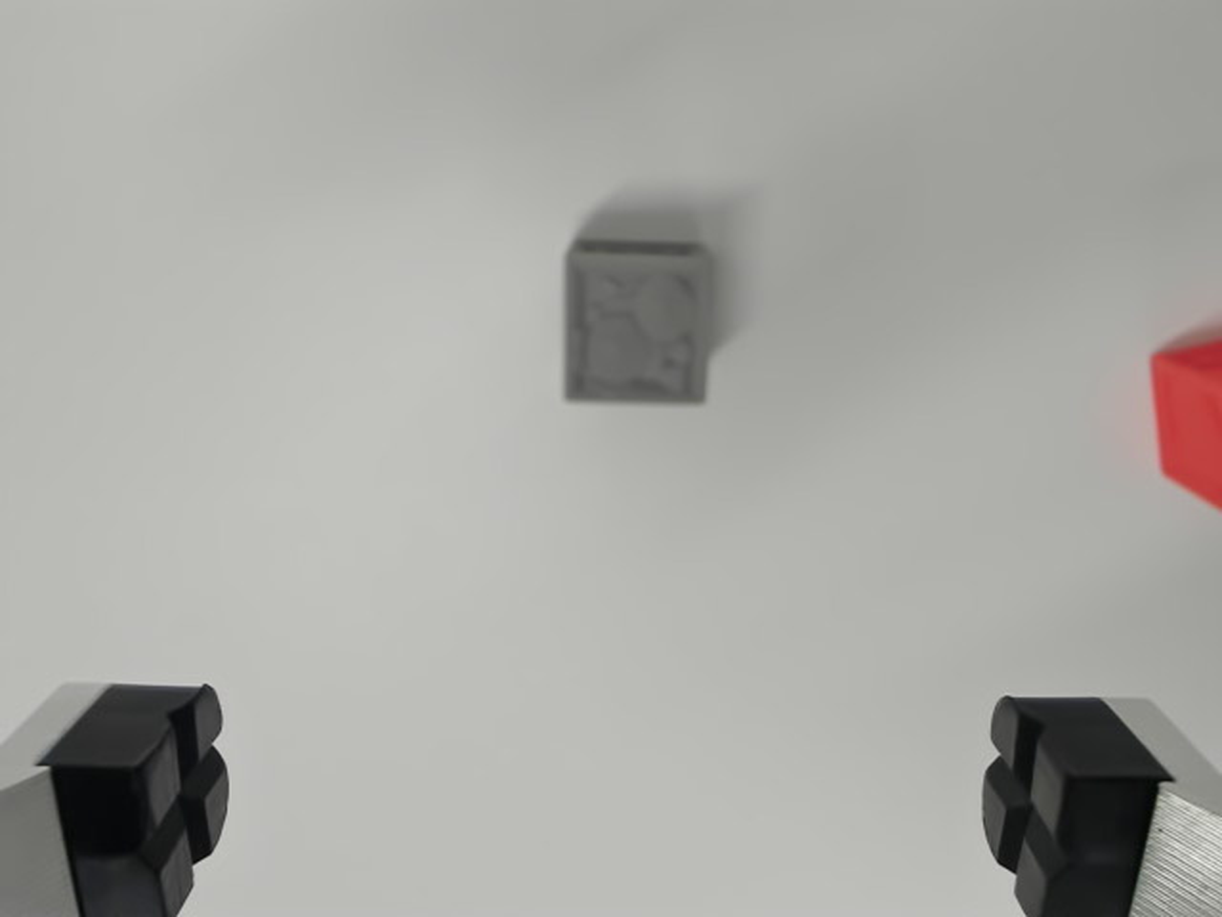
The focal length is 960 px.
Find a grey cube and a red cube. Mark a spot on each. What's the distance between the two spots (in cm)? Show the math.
Grey cube: at (638, 316), depth ≈ 35.5 cm
Red cube: at (1186, 373), depth ≈ 37.9 cm
Gap in the image plane ≈ 21.4 cm
Depth gap = 37.9 − 35.5 = 2.4 cm
Straight-line distance = √(gap in the image plane² + depth gap²) = √(21.4² + 2.4²) = 21.5 cm
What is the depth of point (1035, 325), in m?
0.403
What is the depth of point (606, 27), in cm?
37.2
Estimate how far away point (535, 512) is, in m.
0.432
